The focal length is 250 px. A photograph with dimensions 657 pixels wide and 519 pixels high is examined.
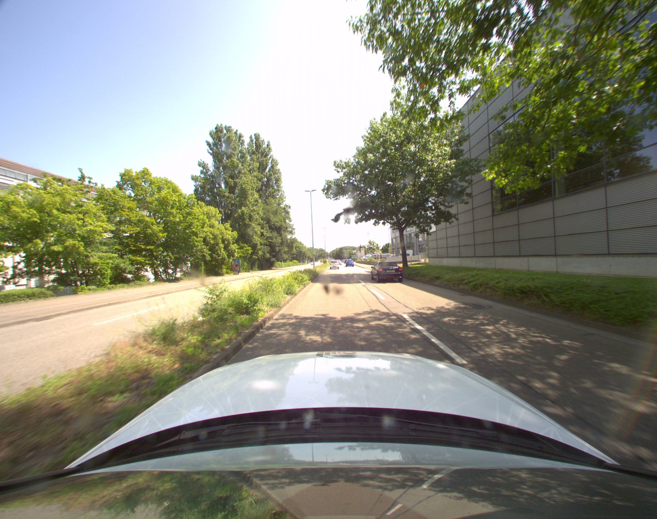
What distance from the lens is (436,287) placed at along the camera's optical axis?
12444 mm

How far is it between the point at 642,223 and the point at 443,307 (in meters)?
10.7

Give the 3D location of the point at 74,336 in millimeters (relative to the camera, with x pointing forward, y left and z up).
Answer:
(6004, 6322, -1894)

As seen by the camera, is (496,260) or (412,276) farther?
(496,260)

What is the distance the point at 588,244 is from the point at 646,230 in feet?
7.88

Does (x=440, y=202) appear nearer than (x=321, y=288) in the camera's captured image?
No

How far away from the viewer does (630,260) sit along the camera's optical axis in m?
11.0

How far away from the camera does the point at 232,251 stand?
33317 millimetres

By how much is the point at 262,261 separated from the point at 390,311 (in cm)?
4872

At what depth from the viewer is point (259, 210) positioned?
46.5 metres

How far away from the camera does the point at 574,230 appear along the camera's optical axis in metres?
13.5

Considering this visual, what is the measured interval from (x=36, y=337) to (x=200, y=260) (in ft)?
78.6

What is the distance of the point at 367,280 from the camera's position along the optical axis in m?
18.1

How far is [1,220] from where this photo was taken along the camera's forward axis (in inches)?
519

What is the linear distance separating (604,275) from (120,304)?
23187mm

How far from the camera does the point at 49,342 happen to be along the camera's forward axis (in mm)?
5598

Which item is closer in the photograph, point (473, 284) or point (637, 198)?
point (473, 284)

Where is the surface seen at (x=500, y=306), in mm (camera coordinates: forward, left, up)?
(7455, -5074, -1437)

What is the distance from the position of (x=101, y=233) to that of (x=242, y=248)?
88.7 feet

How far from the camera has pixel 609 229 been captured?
461 inches

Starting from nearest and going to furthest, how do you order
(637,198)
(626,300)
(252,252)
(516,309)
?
(626,300)
(516,309)
(637,198)
(252,252)

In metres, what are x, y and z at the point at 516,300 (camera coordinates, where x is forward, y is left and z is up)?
(7.43, -5.55, -1.27)

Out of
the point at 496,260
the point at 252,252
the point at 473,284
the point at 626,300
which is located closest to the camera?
the point at 626,300
